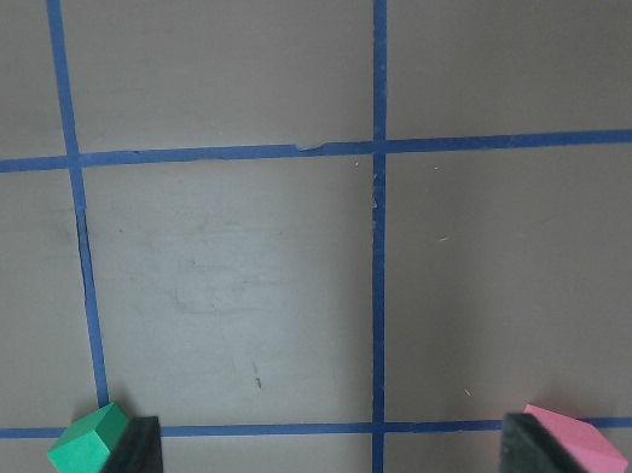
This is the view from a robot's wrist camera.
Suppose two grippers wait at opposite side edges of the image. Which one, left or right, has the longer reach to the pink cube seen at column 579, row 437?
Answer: left
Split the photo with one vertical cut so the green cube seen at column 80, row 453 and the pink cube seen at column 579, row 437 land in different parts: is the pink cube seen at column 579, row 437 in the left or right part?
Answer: right
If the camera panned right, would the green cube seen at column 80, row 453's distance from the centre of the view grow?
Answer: yes
